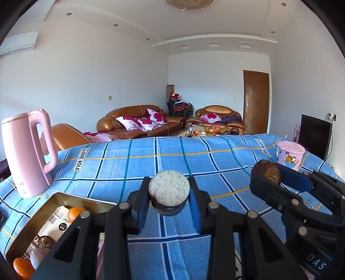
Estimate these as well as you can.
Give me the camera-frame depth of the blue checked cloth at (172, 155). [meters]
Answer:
0.363m
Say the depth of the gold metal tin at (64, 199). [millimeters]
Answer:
179mm
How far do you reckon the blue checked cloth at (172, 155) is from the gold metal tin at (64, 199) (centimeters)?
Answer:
29.0cm
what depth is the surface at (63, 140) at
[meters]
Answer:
0.819m
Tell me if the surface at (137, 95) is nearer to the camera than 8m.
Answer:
yes
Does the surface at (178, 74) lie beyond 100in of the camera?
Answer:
yes
